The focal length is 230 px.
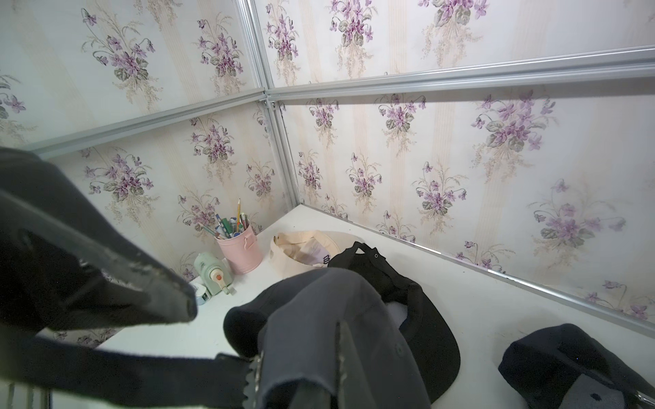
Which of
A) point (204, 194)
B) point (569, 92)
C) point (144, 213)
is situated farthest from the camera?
point (204, 194)

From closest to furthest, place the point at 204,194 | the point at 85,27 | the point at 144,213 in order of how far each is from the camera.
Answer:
the point at 85,27 < the point at 144,213 < the point at 204,194

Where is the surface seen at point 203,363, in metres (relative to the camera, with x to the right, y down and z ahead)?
(-0.049, 0.058, 0.090)

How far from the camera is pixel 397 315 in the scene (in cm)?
44.4

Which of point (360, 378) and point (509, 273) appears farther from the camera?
point (509, 273)

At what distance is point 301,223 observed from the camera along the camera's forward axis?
795 mm

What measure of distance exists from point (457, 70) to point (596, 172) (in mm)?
275

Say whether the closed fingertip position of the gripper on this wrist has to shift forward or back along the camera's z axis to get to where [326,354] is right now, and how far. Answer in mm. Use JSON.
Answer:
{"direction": "back", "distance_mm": 22}

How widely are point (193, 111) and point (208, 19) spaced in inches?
8.85

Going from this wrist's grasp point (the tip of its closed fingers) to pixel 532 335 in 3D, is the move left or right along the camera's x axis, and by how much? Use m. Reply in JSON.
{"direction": "right", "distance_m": 0.301}

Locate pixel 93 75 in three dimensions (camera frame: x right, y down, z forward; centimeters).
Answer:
(-48.7, -24.6, 47.2)

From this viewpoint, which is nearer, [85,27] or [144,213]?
[85,27]

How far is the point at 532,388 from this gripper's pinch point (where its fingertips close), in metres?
0.404

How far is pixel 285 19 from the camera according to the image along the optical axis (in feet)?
1.981

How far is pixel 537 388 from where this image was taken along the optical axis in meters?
0.322

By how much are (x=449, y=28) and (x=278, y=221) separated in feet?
2.208

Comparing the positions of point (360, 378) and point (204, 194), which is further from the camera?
point (204, 194)

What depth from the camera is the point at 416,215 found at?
2.032 ft

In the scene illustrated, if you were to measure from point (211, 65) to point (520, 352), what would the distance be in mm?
865

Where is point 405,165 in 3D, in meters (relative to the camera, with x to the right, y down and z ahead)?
(0.194, -0.090, 0.585)

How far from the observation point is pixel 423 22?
1.414 feet

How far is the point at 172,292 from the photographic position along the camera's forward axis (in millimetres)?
87

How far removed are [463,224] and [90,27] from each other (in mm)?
885

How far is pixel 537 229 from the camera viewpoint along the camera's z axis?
46.1 centimetres

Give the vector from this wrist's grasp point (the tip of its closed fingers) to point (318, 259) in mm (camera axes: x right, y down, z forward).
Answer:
(-31, 93, 530)

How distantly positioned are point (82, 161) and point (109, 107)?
0.400ft

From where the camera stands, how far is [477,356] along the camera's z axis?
386 millimetres
